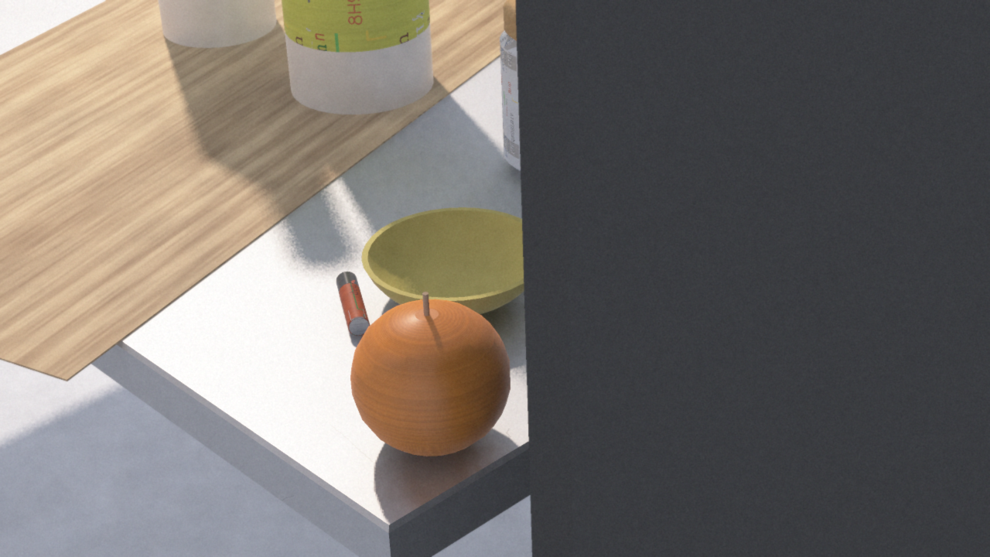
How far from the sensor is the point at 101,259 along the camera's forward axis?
864 mm

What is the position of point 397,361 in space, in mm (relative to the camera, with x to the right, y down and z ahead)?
(-39, 33, 678)

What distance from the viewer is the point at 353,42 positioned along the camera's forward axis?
979 millimetres

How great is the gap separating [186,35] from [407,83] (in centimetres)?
17.9

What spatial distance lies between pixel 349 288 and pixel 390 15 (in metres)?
0.229

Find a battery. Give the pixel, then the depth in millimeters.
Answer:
(352, 303), 800 millimeters

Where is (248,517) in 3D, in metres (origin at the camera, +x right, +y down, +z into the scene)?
(-0.242, 0.235, 1.655)

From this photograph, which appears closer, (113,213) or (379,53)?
(113,213)

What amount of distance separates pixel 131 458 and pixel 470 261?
99.3cm

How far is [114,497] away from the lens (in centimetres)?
169.1

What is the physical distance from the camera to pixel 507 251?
83.8cm

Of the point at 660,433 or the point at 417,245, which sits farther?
the point at 417,245

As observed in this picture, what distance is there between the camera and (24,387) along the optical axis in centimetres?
186.4

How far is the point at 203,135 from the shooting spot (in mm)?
985

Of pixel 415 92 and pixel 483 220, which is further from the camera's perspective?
pixel 415 92

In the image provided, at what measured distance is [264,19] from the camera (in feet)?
3.638

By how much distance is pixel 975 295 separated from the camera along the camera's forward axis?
0.704 meters

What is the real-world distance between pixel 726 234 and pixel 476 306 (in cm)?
24.0
